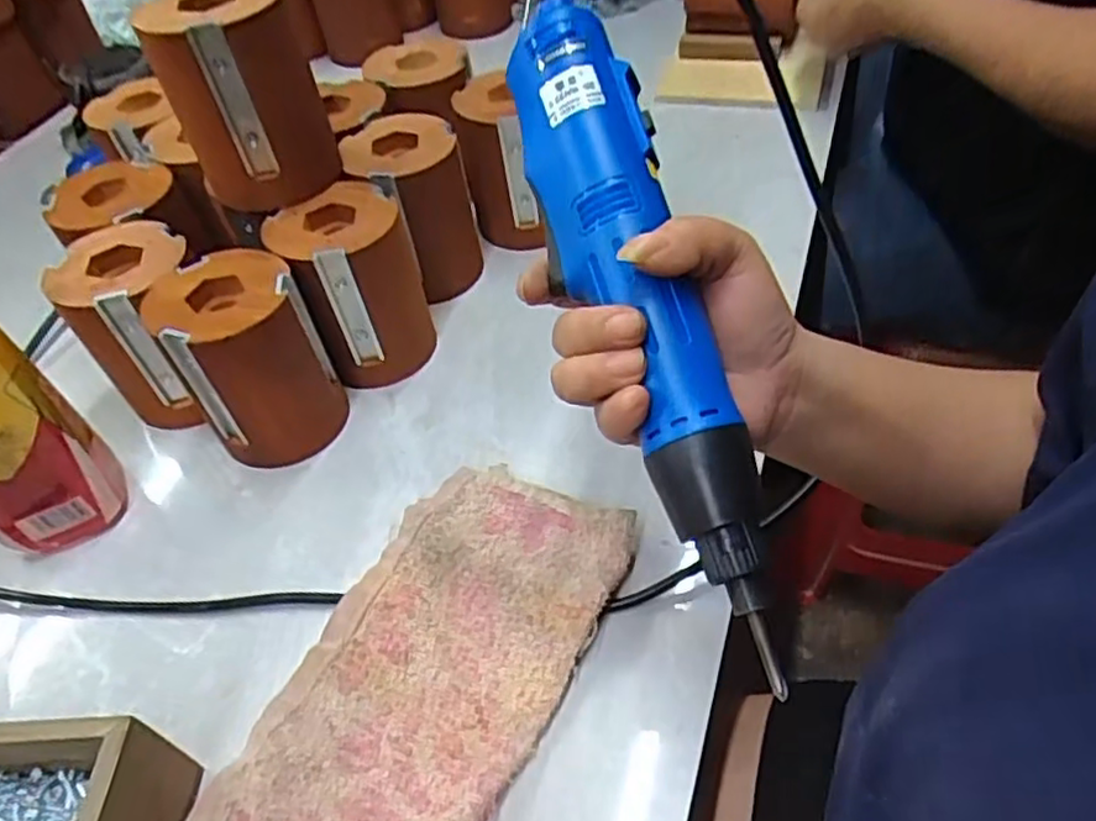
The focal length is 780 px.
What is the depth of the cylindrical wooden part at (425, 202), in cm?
53.5
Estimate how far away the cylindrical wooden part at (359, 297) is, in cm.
48.3
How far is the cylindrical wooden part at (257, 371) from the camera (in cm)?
44.4
